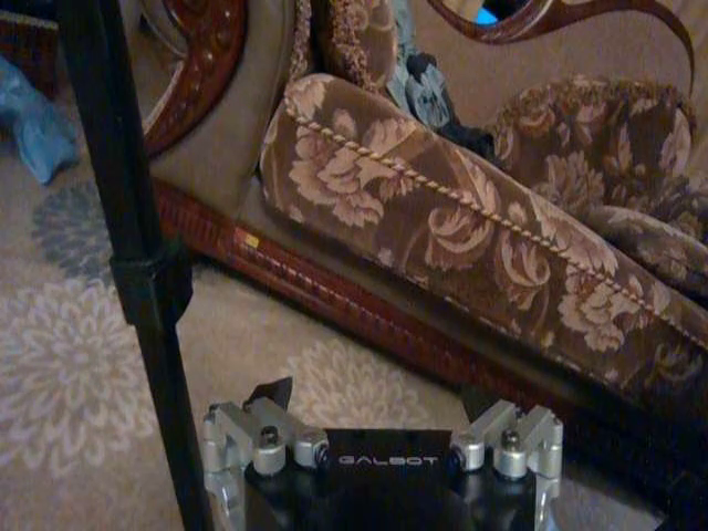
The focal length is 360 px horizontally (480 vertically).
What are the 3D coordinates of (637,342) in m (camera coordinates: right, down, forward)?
(0.634, 0.125, 0.811)

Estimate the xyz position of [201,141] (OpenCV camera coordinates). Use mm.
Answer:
(-323, -197, 733)

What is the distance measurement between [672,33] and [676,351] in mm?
1252

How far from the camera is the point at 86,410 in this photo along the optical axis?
564 millimetres

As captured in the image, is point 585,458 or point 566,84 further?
point 566,84

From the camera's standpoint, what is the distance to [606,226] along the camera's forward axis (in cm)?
110.9

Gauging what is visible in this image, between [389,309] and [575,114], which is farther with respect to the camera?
[575,114]

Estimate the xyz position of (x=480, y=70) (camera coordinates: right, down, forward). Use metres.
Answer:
(0.493, -0.606, 1.453)

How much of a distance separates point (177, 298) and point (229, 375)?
539 millimetres

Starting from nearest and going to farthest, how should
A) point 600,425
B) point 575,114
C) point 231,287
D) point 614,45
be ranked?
point 231,287 < point 600,425 < point 575,114 < point 614,45

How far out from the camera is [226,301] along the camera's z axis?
2.863 ft

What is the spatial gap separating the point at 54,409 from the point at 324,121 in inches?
22.01

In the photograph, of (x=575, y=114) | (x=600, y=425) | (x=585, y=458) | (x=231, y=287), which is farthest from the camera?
(x=575, y=114)

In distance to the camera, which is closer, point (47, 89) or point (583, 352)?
point (583, 352)

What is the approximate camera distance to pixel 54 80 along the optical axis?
1044 mm

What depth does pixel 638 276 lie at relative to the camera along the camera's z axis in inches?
32.51

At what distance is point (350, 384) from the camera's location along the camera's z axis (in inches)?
34.70

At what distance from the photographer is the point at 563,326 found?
785mm

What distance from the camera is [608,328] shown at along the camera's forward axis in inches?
31.30

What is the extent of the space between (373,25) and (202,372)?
25.16 inches

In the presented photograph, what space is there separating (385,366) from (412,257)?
0.339 m

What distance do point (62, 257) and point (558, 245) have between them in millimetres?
1033

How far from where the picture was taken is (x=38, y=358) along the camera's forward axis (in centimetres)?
58.1
